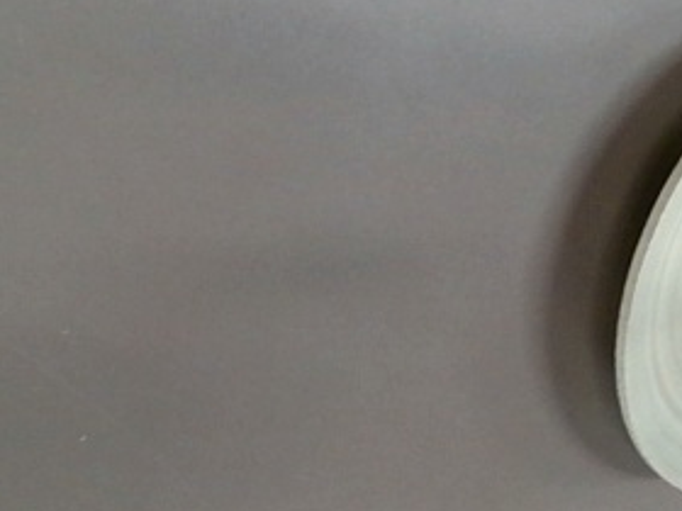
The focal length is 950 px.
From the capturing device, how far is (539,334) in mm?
533

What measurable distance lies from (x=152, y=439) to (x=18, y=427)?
0.063m

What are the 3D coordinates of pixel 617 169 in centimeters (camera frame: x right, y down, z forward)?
(15.0, -4.6, 52.1)

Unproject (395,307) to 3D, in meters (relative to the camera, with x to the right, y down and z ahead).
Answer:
(0.028, 0.027, 0.481)

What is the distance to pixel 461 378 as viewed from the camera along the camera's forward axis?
51.6 centimetres

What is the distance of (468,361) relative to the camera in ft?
1.689

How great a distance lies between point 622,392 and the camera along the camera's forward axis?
1.703 ft

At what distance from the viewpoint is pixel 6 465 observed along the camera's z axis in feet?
1.343

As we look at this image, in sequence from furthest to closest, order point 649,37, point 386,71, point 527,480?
point 527,480 → point 649,37 → point 386,71

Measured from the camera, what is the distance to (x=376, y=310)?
18.72 inches

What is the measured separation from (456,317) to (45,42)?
251 millimetres

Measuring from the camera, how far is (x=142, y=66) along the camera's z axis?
0.385 meters

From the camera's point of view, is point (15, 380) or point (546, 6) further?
point (546, 6)

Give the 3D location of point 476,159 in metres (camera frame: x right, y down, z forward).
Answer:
(0.067, -0.047, 0.475)

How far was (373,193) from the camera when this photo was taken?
0.454 meters

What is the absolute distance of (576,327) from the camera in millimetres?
544

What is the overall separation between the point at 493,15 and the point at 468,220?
0.330 feet

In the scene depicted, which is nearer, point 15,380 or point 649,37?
point 15,380

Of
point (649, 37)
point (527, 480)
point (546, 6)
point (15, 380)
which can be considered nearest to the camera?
point (15, 380)

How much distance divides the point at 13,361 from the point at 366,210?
176mm

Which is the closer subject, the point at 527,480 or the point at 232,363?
the point at 232,363

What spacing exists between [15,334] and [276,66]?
159 mm

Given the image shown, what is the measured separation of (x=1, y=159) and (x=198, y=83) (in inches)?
3.39
